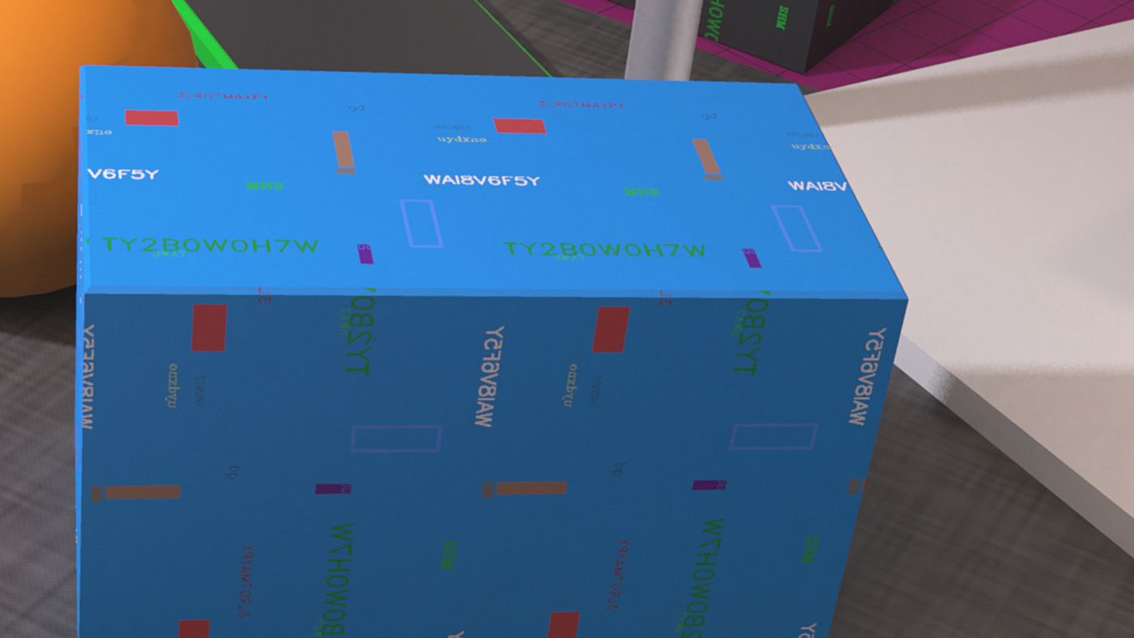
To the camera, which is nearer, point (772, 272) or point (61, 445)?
point (772, 272)

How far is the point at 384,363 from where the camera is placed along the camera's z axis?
348 millimetres

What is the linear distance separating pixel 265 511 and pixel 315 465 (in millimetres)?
11

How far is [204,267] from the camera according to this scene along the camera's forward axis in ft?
1.116

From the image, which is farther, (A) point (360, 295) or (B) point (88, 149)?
(B) point (88, 149)

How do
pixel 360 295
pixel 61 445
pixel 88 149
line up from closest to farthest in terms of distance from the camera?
1. pixel 360 295
2. pixel 88 149
3. pixel 61 445

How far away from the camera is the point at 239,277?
0.339 metres

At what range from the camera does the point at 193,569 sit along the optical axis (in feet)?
1.192

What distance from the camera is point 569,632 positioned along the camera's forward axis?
384mm

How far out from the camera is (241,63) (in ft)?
1.731

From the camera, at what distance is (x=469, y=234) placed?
0.356 meters

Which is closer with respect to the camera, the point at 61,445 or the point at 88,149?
the point at 88,149

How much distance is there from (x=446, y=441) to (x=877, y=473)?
11.4 cm

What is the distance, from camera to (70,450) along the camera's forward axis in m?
0.420

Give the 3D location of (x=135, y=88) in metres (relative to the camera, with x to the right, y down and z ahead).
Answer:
(-0.068, -0.036, 0.380)

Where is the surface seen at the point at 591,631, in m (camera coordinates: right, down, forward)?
(0.004, 0.050, 0.384)

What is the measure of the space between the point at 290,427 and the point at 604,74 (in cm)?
22.8

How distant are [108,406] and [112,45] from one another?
0.332 feet

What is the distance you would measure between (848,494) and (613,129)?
0.069 meters

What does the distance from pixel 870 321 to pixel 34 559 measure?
142 mm

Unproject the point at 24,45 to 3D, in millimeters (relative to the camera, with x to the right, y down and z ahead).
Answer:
(-93, -47, 415)

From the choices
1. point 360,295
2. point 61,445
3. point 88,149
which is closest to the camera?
point 360,295

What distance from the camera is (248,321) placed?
34.0 cm
